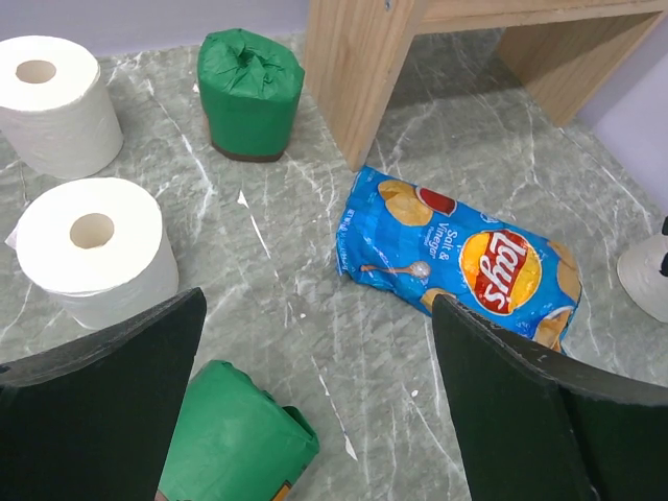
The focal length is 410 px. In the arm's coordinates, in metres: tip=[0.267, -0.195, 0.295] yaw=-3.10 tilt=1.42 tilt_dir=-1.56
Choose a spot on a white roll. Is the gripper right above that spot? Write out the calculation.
White roll: at (58, 120)
Where the gripper would land: (274, 398)
Gap right in the picture ~ -0.234 m
Gap up in the picture ~ 0.251 m
Picture right, in the arm's axes = (cos(yaw), sin(yaw)) = (cos(-3.10), sin(-3.10)) = (-0.999, -0.042)
Picture up, in the arm's axes = (-sin(yaw), cos(yaw)) = (0.042, -0.999)
Move = gap right * picture right + gap up * picture up = -0.234 * (-0.999, -0.042) + 0.251 * (0.042, -0.999) = (0.244, -0.241) m
Goal = tip + move = (0.267, -0.195) + (0.244, -0.241) = (0.511, -0.436) m
Length of the move = sqrt(0.244**2 + (-0.241)**2) = 0.343 m
Lined up (within 0.02 m)? 0.343 >= 0.02, so no
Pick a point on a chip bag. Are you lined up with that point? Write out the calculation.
Chip bag: at (413, 242)
Where the gripper would land: (274, 398)
Gap right in the picture ~ 0.146 m
Gap up in the picture ~ 0.187 m
Picture right, in the arm's axes = (cos(yaw), sin(yaw)) = (cos(-3.10), sin(-3.10)) = (-0.999, -0.042)
Picture up, in the arm's axes = (-sin(yaw), cos(yaw)) = (0.042, -0.999)
Move = gap right * picture right + gap up * picture up = 0.146 * (-0.999, -0.042) + 0.187 * (0.042, -0.999) = (-0.138, -0.193) m
Goal = tip + move = (0.267, -0.195) + (-0.138, -0.193) = (0.129, -0.388) m
Length of the move = sqrt((-0.138)**2 + (-0.193)**2) = 0.237 m
Lined up (within 0.02 m)? 0.237 >= 0.02, so no
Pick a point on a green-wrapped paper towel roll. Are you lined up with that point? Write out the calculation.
Green-wrapped paper towel roll: at (252, 78)
Where the gripper would land: (274, 398)
Gap right in the picture ~ -0.053 m
Gap up in the picture ~ 0.314 m
Picture right, in the arm's axes = (cos(yaw), sin(yaw)) = (cos(-3.10), sin(-3.10)) = (-0.999, -0.042)
Picture up, in the arm's axes = (-sin(yaw), cos(yaw)) = (0.042, -0.999)
Move = gap right * picture right + gap up * picture up = -0.053 * (-0.999, -0.042) + 0.314 * (0.042, -0.999) = (0.066, -0.311) m
Goal = tip + move = (0.267, -0.195) + (0.066, -0.311) = (0.333, -0.506) m
Length of the move = sqrt(0.066**2 + (-0.311)**2) = 0.318 m
Lined up (within 0.02 m)? 0.318 >= 0.02, so no
